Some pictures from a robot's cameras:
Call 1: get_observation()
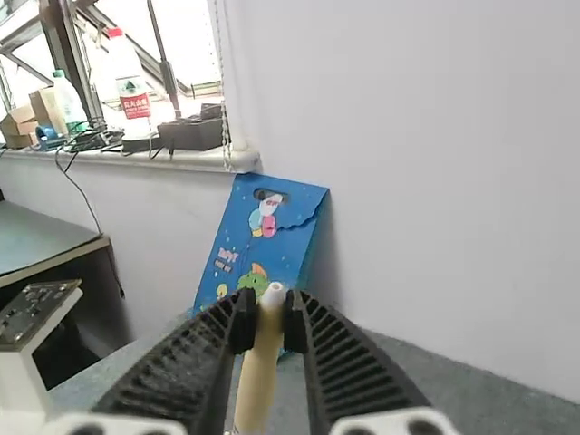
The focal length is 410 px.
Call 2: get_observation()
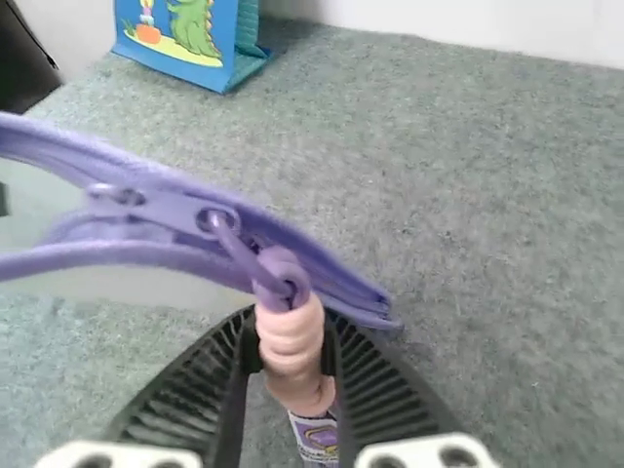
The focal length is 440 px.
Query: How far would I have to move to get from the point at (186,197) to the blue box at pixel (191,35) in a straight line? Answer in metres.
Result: Straight line: 0.411 metres.
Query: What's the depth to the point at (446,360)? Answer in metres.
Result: 0.249 metres from the camera.
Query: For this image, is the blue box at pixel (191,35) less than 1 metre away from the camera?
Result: Yes
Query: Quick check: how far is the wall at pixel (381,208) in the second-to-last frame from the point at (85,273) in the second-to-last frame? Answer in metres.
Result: ~1.208 metres
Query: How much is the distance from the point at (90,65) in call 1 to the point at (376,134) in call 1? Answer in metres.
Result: Approximately 1.342 metres.
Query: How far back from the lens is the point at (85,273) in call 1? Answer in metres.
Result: 1.389 metres, roughly.
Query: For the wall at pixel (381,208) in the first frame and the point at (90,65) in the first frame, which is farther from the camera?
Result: The point at (90,65) in the first frame is further away.
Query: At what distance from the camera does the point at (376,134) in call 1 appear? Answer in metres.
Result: About 0.505 metres from the camera.
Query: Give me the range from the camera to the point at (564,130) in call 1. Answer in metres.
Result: It's 0.375 metres away.
